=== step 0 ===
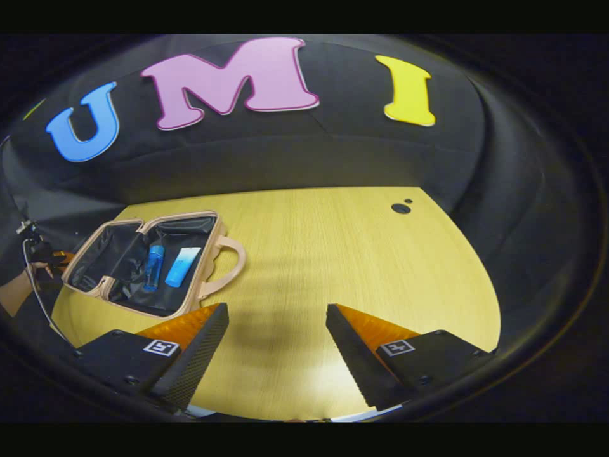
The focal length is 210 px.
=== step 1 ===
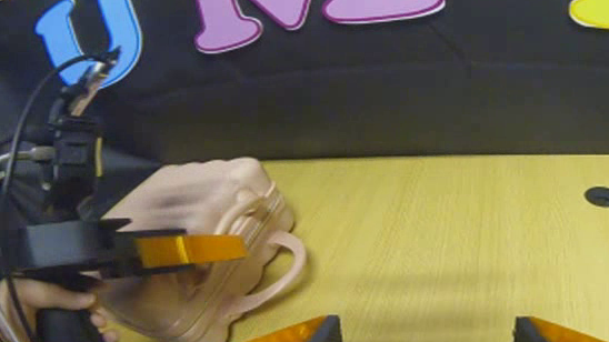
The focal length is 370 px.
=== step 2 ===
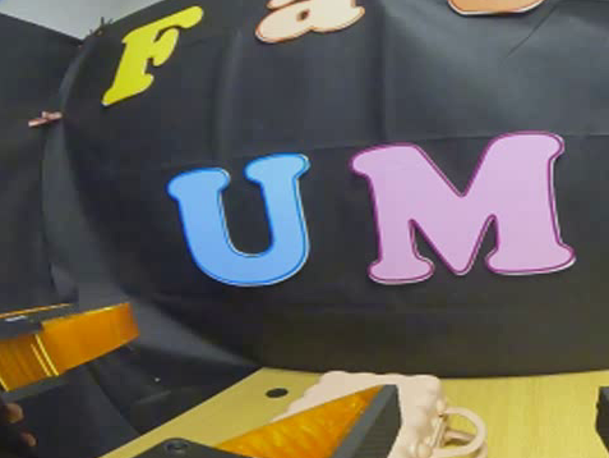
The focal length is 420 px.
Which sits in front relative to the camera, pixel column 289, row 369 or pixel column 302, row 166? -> Pixel column 302, row 166.
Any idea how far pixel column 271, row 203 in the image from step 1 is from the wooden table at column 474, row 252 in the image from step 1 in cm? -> 27.0 cm.
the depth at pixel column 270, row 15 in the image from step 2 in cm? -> 81.4 cm.
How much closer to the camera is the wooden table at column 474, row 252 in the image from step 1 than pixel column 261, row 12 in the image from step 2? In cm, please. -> 44.4 cm.
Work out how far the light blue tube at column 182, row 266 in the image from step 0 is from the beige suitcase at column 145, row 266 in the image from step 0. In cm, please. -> 10.5 cm.
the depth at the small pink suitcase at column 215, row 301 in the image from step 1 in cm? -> 35.9 cm.
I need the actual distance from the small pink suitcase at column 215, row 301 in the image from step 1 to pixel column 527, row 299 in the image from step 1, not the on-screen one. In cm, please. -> 33.6 cm.
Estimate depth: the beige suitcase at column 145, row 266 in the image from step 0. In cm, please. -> 34.3 cm.
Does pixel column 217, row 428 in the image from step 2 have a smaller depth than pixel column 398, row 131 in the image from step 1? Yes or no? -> No.
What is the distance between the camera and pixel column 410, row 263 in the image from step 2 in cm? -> 71.2 cm.
